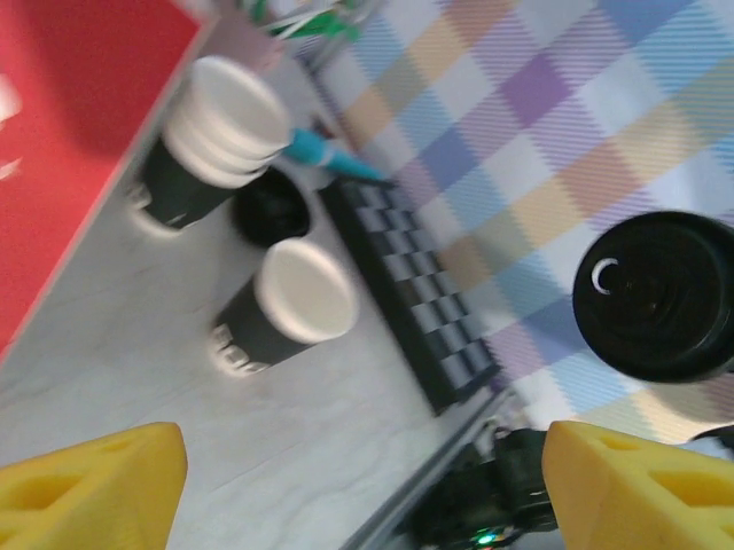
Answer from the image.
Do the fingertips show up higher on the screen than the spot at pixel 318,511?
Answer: yes
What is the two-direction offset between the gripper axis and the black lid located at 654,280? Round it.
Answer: right by 14 cm, down by 2 cm
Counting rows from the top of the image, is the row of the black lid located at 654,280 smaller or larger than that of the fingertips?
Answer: smaller
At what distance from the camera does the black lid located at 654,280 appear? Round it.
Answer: 21 cm
